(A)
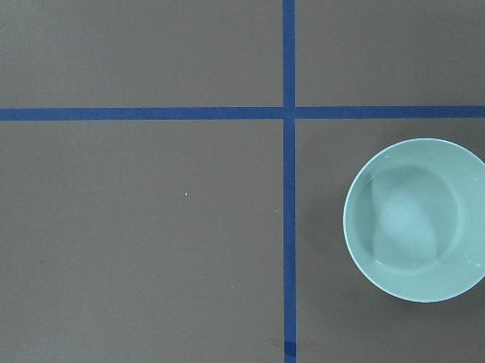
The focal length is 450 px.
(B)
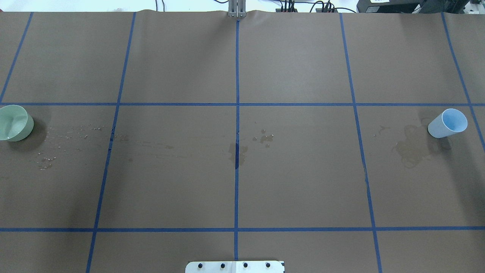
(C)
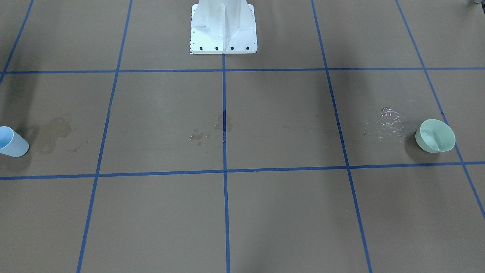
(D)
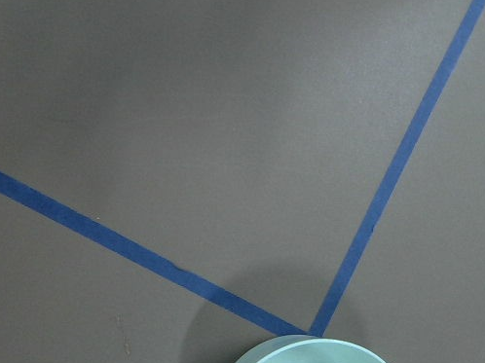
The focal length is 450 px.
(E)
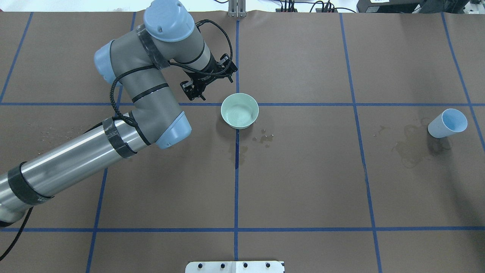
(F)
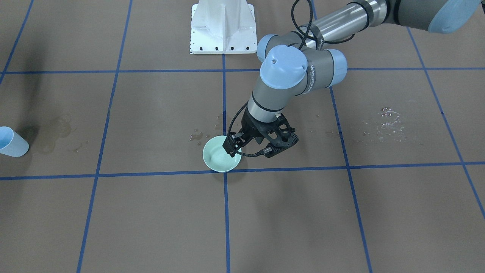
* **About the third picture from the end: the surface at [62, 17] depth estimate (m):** 0.255
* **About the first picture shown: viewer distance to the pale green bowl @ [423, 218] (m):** 0.374
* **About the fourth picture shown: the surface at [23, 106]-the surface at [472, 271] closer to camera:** surface at [23, 106]
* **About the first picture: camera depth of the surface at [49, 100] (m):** 0.388
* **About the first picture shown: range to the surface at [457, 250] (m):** 0.368
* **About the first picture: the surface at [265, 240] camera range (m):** 0.379
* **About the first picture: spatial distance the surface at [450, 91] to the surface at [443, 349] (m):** 0.216
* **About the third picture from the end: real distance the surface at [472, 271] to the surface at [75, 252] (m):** 0.255
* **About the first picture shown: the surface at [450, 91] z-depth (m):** 0.377
